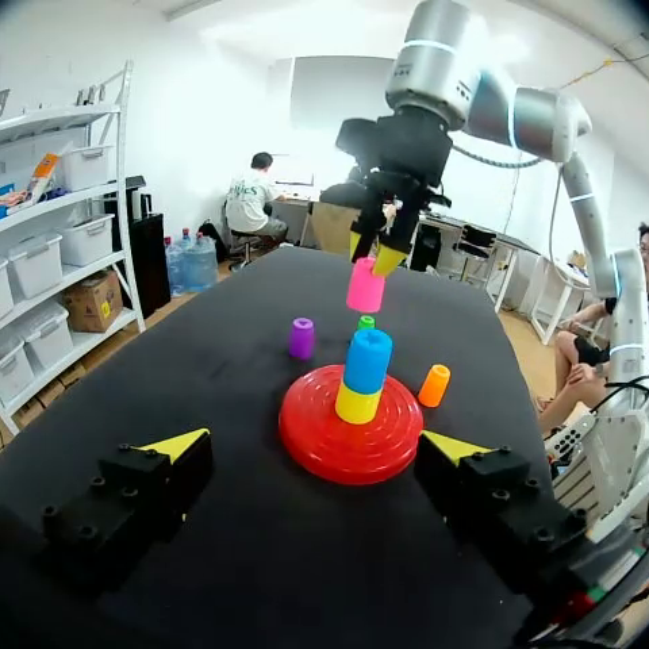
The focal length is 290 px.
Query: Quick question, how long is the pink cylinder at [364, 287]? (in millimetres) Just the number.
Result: 60
